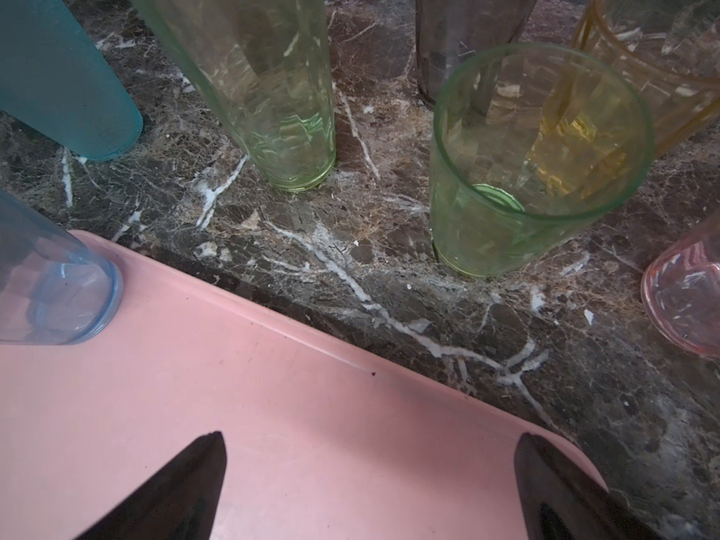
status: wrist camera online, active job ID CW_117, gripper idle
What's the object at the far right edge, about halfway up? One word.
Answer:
Cup
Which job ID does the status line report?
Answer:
The active job ID is CW_117.
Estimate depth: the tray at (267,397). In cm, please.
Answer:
18.1 centimeters
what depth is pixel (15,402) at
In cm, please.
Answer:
19.4 centimeters
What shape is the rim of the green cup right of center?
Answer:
The rim is round.
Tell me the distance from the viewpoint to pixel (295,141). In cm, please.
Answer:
18.4 centimeters
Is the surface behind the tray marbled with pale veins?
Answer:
Yes, it's a dark marbled surface with pale veins running through it.
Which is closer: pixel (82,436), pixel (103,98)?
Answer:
pixel (82,436)
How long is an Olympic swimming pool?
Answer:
An Olympic swimming pool is 50 meters long.
